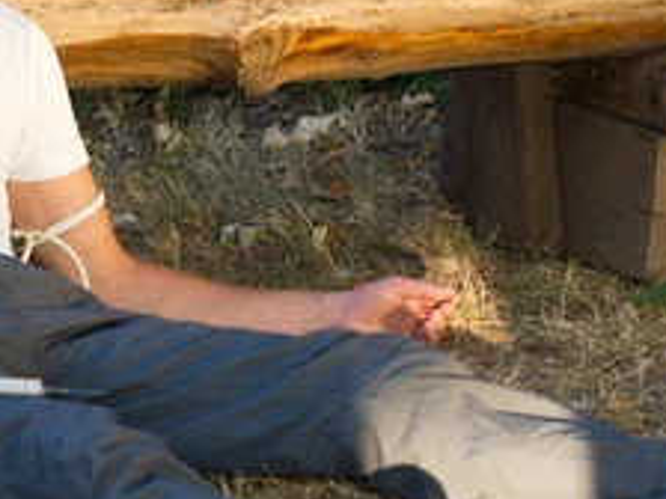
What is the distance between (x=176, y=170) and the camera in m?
5.56

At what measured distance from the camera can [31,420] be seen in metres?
3.08

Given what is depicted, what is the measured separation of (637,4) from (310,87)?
161 centimetres

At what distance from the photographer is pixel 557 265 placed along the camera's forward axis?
16.8 feet

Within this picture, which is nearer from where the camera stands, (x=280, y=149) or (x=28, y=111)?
(x=28, y=111)

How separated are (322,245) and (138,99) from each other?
1.17m

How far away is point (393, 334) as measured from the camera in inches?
142

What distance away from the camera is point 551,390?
4.35 m

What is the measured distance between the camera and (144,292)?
3.90 metres

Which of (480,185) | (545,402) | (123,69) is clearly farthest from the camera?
(480,185)

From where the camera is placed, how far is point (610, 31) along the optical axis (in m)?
4.75

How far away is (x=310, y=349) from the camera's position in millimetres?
3468

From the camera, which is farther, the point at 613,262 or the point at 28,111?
the point at 613,262

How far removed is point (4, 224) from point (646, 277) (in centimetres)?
168

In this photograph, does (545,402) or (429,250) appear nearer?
(545,402)

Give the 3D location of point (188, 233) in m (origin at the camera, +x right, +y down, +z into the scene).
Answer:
(-0.32, -0.04, 5.26)

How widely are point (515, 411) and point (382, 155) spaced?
2461 millimetres

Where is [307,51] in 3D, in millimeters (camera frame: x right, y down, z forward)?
(-48, -371, 4473)

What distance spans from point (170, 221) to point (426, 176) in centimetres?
70

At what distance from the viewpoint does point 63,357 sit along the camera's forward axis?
3.52 metres

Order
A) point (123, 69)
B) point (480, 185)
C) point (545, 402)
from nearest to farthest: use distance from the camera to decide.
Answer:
1. point (545, 402)
2. point (123, 69)
3. point (480, 185)

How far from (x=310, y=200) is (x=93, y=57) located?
1.21m

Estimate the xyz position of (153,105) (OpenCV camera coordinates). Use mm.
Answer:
(-459, -369, 6061)
